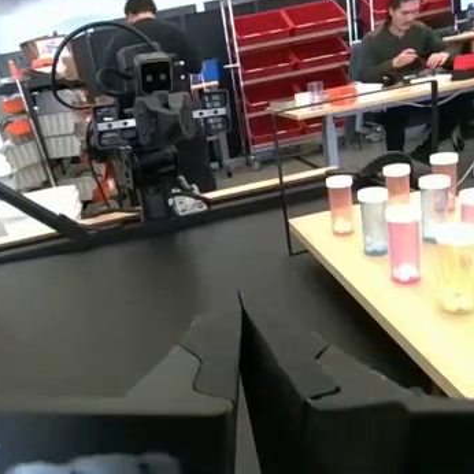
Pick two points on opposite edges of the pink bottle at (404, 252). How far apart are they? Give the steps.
Actual size ≈ 6.7 cm
Opposite edges: (401, 204), (407, 283)
Size in the image = √((407 − 401)² + (283 − 204)²) = 79 px
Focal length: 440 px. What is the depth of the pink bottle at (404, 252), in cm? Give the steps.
Distance = focal length × actual size / size in the image = 440 × 6.7 / 79 = 37.3 cm
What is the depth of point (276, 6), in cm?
421.9
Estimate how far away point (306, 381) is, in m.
0.06
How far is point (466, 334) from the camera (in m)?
0.30
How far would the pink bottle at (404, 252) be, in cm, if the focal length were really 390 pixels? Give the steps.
Distance = focal length × actual size / size in the image = 390 × 6.7 / 79 = 33.1 cm
